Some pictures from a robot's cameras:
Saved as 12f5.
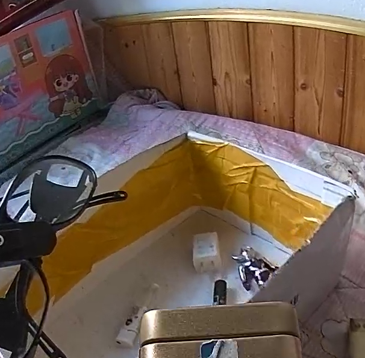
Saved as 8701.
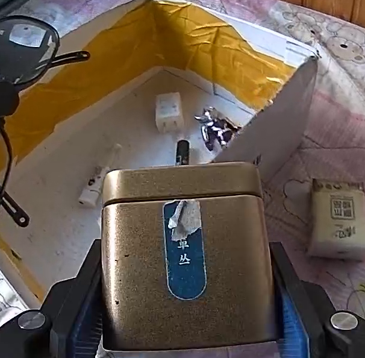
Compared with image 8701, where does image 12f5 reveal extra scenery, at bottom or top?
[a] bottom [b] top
b
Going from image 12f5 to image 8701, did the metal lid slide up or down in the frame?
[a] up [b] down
a
